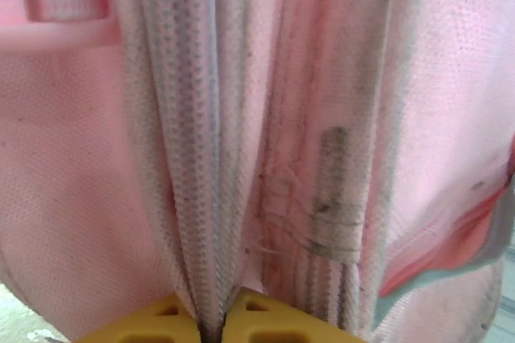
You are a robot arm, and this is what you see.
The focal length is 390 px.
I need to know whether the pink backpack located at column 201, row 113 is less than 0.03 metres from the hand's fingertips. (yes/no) No
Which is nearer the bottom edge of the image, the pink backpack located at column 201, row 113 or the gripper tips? The gripper tips
